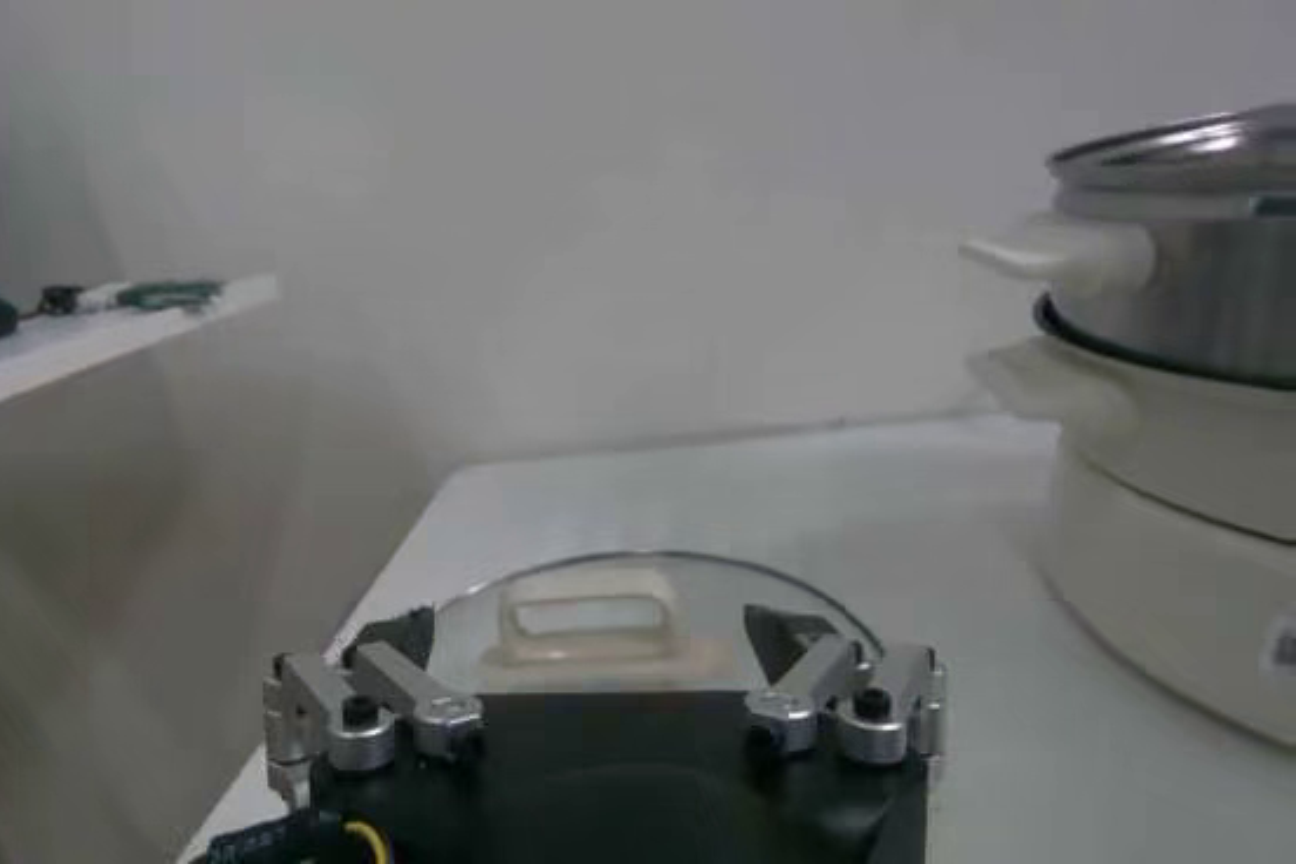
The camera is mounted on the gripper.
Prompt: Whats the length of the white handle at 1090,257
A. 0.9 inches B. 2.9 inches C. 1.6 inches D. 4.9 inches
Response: B

